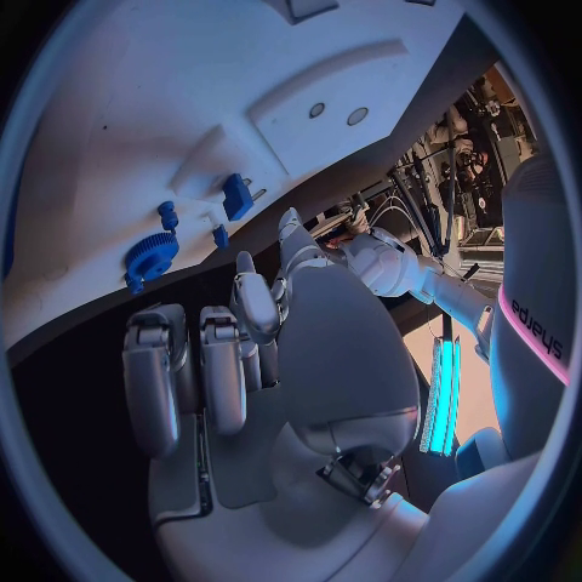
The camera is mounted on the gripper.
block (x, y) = (235, 194)
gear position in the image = (150, 255)
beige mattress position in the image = No beige mattress in this image
